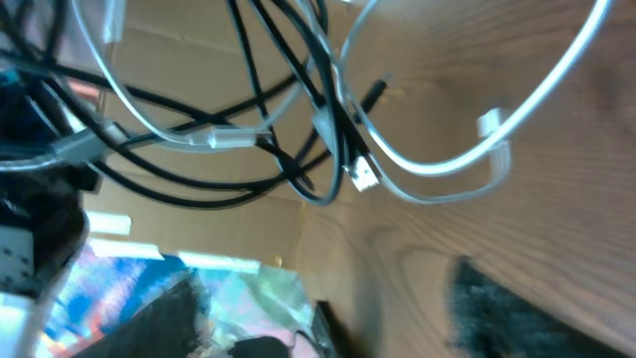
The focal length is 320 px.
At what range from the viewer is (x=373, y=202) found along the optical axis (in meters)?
0.501

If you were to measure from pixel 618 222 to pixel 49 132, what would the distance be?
1.112ft

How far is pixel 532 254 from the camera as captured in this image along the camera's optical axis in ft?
0.729

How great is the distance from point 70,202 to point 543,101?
1.335 ft

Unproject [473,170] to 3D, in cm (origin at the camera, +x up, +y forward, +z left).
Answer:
(0.6, 29.6, -14.6)

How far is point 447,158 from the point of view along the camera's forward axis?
337 mm

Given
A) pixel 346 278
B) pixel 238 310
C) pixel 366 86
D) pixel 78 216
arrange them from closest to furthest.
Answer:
pixel 78 216 → pixel 346 278 → pixel 366 86 → pixel 238 310

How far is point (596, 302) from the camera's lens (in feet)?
0.589

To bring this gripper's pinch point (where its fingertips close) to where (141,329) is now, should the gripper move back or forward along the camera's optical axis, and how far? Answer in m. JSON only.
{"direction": "back", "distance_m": 0.026}

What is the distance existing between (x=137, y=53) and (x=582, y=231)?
3.206 feet

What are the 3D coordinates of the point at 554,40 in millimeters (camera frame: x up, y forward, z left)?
(102, 237, -177)

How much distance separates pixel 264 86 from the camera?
91.3 cm

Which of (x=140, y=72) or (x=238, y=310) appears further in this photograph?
(x=238, y=310)

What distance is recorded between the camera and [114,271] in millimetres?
889

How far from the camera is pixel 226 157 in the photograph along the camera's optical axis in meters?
0.913

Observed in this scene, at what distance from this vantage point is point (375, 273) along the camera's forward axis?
450 millimetres

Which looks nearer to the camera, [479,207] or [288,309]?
[479,207]

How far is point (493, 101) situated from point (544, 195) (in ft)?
0.336

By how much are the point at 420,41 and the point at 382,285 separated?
335mm

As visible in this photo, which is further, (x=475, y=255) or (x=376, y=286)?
(x=376, y=286)

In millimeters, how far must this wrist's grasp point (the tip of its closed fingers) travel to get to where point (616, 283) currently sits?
182

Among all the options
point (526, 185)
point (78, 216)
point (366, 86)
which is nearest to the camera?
point (526, 185)

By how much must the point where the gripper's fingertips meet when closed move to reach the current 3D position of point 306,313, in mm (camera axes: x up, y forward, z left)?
(-397, 926, 26)

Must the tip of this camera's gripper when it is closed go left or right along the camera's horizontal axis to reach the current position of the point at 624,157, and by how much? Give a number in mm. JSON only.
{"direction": "right", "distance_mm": 174}

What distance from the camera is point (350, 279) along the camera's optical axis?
535 millimetres

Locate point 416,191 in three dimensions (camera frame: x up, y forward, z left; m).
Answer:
(-0.017, 0.383, -0.121)

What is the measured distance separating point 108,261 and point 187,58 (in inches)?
23.52
